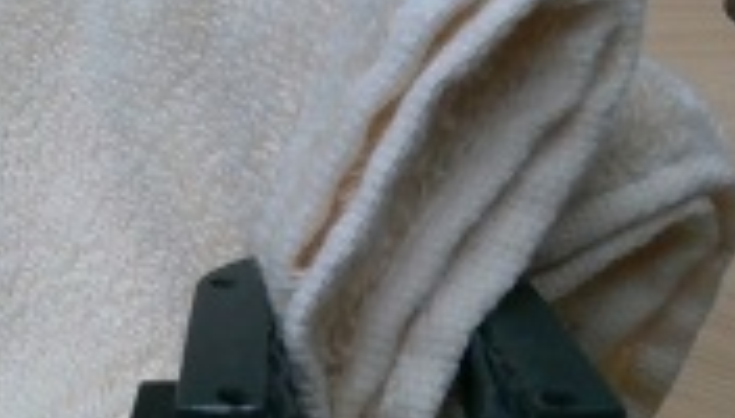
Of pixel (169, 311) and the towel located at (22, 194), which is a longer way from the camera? The farther one is the towel located at (22, 194).
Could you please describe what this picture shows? Two dark gripper fingers are around the bunched, ribbed edges of a pale, fluffy cloth that lies on a light wood-look surface.
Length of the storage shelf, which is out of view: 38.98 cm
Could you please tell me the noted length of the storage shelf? 38.98 cm
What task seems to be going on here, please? Gripping or handling a cloth
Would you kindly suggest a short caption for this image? Close-up of gripper and pale fabric
